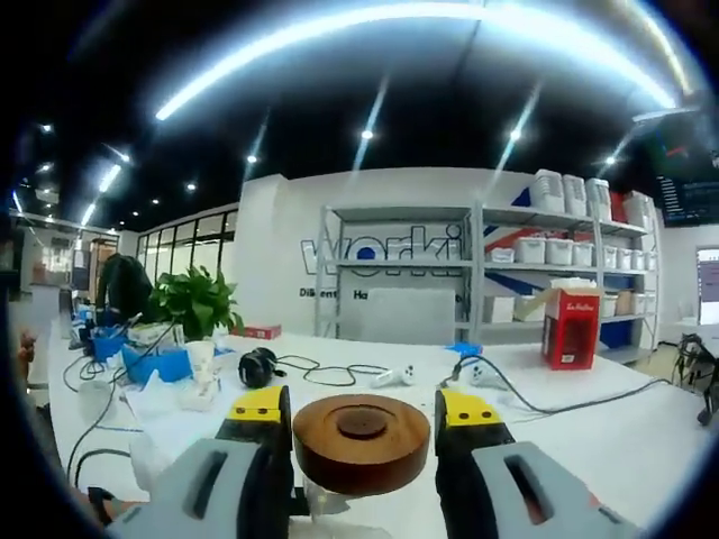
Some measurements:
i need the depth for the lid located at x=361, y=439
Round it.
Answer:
The distance from the camera to the lid located at x=361, y=439 is 0.1 meters.
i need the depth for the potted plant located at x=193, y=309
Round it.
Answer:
The distance from the camera to the potted plant located at x=193, y=309 is 0.5 meters.
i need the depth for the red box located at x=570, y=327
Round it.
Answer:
The distance from the camera to the red box located at x=570, y=327 is 0.5 meters.
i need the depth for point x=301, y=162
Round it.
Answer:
The distance from the camera to point x=301, y=162 is 2.9 meters.
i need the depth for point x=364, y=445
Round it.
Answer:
The distance from the camera to point x=364, y=445 is 0.1 meters.
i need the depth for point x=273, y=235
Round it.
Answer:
The distance from the camera to point x=273, y=235 is 2.9 meters.
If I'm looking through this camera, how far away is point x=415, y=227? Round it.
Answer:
The distance between the lens and point x=415, y=227 is 2.7 meters.
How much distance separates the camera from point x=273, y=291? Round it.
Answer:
Point x=273, y=291 has a depth from the camera of 2.9 meters.
